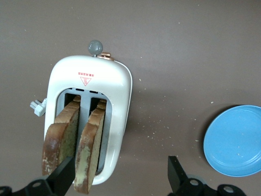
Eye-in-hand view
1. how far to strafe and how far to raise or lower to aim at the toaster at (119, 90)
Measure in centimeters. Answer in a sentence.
Move the gripper 1.0 cm to the left and 6.9 cm up.
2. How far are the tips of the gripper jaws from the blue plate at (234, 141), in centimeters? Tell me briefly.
38.8 cm, roughly.
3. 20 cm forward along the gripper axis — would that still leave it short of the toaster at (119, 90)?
no
